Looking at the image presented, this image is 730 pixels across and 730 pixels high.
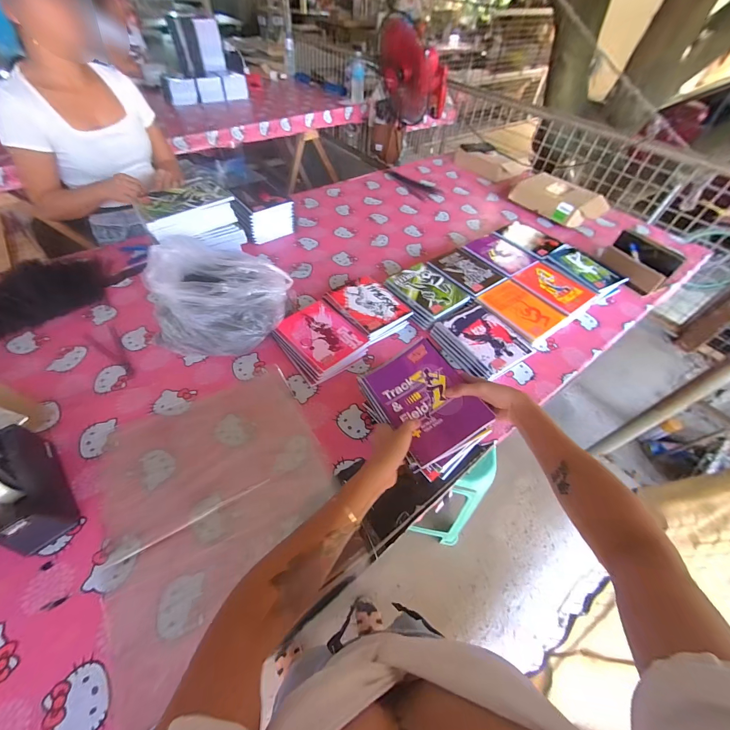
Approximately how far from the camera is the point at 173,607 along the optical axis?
489mm

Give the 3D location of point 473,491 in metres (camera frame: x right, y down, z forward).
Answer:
(0.330, 0.384, 0.943)

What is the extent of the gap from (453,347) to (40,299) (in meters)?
1.12

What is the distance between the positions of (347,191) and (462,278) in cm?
77.8

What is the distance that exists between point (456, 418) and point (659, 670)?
1.102ft

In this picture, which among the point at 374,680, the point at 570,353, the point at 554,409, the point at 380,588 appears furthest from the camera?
the point at 554,409

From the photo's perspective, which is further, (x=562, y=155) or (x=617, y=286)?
(x=562, y=155)

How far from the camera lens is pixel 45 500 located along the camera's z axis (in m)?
0.54

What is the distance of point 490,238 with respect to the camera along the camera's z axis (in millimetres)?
1081

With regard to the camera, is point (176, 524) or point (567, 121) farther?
point (567, 121)

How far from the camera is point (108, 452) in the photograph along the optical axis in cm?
63.5

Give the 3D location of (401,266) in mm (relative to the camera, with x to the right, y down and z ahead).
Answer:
(123, -337, 1063)

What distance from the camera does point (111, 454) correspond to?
63.4 centimetres

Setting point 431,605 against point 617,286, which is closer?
point 617,286

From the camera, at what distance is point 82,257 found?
1.01 meters

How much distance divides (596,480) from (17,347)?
1.25 metres

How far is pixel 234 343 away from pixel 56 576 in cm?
49.3

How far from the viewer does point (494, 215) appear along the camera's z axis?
1.31m

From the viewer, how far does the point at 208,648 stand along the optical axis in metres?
0.29

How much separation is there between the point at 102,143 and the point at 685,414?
2.70 m

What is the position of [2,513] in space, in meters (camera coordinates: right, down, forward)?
(-0.572, 0.234, 0.492)

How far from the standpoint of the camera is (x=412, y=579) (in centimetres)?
131.1

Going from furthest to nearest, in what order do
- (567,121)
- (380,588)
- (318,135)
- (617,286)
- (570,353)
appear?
(318,135) > (567,121) > (380,588) > (617,286) > (570,353)
